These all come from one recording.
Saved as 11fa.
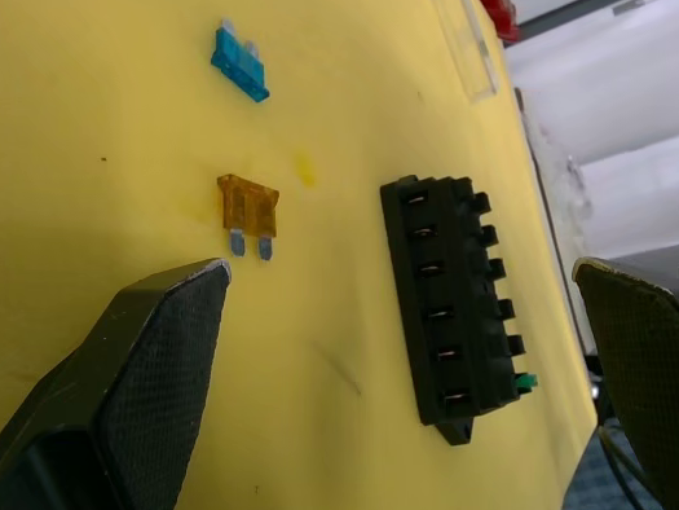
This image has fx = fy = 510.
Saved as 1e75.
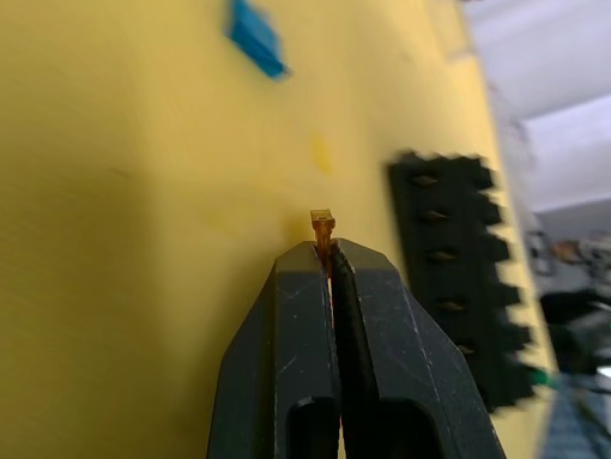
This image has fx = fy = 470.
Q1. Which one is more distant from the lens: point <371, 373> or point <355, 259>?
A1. Probably point <355, 259>.

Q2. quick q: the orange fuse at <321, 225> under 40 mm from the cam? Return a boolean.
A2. False

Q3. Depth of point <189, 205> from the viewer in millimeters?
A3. About 89 mm from the camera.

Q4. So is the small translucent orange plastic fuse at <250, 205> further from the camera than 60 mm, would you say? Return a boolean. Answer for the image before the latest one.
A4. True

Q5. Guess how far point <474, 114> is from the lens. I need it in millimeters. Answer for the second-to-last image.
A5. Around 403 mm.

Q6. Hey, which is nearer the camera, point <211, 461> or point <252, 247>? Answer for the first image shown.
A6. It looks like point <211, 461> is nearer.

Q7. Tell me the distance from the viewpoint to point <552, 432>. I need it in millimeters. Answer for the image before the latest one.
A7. The depth is 348 mm.

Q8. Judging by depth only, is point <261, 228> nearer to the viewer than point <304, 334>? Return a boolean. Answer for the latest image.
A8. False

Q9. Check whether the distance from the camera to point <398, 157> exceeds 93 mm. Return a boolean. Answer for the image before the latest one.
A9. True

